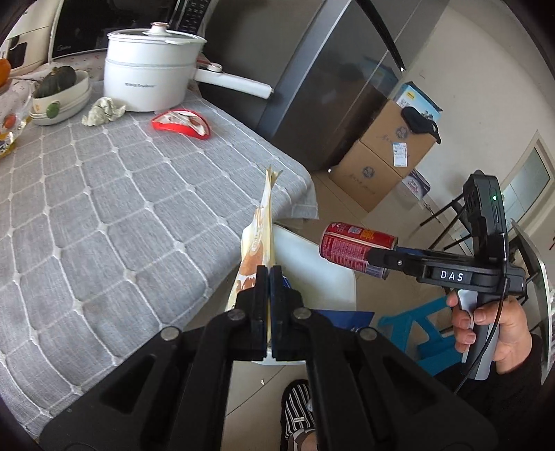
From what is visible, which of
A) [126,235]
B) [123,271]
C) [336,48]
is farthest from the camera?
[336,48]

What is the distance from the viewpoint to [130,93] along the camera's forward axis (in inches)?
12.01

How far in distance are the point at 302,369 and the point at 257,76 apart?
881 millimetres

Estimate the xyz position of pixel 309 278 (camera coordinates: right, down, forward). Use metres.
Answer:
(0.091, 0.132, 0.453)

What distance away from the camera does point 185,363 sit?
0.202 feet

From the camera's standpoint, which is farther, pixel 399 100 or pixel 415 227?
pixel 415 227

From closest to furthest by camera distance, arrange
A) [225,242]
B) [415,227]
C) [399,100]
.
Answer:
[225,242] < [399,100] < [415,227]

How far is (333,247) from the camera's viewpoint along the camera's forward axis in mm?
237

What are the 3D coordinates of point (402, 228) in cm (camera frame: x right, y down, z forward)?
(94.9, 7.0, 130.4)

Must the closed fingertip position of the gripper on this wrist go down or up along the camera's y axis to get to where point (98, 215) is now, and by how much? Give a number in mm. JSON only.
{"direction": "up", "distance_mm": 39}

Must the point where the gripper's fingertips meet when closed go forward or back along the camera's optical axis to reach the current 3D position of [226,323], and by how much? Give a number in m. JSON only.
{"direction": "back", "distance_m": 0.058}

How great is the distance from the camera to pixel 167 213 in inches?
10.00

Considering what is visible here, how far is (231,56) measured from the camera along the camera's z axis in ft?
1.970

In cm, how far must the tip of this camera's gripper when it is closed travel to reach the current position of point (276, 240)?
27.6

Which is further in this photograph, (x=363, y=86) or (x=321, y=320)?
(x=363, y=86)

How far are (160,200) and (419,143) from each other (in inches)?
45.53

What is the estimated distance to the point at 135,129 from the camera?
32.9 cm

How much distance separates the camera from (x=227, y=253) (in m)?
0.258

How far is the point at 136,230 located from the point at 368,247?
0.267 m

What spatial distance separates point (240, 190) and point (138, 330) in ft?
0.813

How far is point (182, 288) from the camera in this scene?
207 mm

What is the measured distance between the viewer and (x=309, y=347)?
0.065 meters

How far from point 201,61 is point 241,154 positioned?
0.515 meters

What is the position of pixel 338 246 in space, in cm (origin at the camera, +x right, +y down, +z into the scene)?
(8.0, 3.1, 23.3)

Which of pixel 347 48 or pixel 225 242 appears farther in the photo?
pixel 347 48

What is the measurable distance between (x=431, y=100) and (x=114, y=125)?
4.541ft

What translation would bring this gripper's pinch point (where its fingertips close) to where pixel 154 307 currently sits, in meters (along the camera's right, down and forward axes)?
(-0.116, 0.056, 0.052)
